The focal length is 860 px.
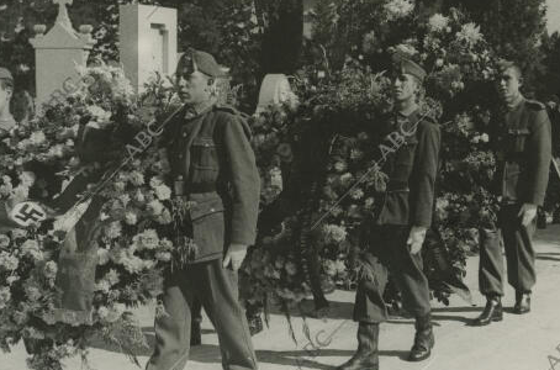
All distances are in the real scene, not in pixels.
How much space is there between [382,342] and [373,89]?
6.29ft

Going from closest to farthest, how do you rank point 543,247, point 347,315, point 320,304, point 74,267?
point 74,267
point 320,304
point 347,315
point 543,247

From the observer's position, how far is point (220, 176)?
4.85 m

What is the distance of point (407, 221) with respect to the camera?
585 cm

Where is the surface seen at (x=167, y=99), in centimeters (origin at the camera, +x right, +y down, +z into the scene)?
(-69, -53, 527)

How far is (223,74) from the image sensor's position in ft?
16.4

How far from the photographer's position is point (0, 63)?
4297cm

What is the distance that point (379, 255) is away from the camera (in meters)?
6.06

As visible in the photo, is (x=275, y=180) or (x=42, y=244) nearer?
(x=42, y=244)

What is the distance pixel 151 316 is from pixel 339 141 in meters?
2.45

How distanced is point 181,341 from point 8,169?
4.71ft

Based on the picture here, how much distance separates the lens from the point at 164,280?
16.0 feet

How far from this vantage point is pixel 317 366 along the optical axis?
234 inches

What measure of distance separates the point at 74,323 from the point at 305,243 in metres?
1.90

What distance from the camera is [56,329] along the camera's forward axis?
15.1 ft

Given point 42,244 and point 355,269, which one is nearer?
point 42,244

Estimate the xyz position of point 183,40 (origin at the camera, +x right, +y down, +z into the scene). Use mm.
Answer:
(-3884, -5816, 34332)

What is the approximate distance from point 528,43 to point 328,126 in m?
24.2

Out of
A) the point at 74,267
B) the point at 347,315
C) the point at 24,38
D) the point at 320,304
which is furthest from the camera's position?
the point at 24,38

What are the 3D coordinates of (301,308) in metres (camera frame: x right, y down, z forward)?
(0.15, 0.87, 6.10)

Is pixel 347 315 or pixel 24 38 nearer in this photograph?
pixel 347 315

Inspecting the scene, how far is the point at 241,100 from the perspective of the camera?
744 cm

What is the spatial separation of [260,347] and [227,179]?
202 cm
